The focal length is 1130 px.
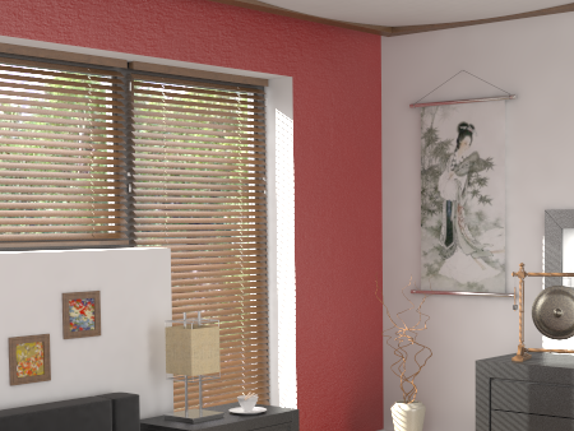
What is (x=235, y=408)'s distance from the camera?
17.6 feet

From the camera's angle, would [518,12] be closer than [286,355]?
Yes

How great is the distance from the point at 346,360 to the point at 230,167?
4.39 feet

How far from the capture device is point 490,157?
6.26m

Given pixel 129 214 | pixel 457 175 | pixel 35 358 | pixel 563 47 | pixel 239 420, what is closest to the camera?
pixel 35 358

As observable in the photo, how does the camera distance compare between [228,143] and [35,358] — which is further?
[228,143]

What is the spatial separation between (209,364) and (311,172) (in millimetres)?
1562

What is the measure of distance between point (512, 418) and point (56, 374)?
7.35 feet

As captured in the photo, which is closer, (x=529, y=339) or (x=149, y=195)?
(x=149, y=195)

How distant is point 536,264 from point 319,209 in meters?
1.23

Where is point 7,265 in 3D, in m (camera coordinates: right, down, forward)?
(-1.15, 0.21, 4.69)

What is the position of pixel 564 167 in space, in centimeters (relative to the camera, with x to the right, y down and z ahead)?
(147, -25, 598)

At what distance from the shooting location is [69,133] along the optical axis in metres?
5.37

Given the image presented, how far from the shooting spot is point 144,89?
5.65 m

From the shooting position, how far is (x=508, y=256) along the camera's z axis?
620 cm

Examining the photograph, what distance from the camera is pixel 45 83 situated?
5.27 meters

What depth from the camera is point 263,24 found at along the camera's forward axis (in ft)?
19.7

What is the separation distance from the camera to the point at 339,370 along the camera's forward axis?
6459 mm

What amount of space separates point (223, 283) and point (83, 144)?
1.15 meters

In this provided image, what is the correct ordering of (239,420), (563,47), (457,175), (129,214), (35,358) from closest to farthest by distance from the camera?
(35,358), (239,420), (129,214), (563,47), (457,175)

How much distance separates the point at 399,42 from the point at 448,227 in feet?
3.73

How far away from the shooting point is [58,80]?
5.26 m

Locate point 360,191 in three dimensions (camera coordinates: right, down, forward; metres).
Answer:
(0.43, -0.14, 6.62)
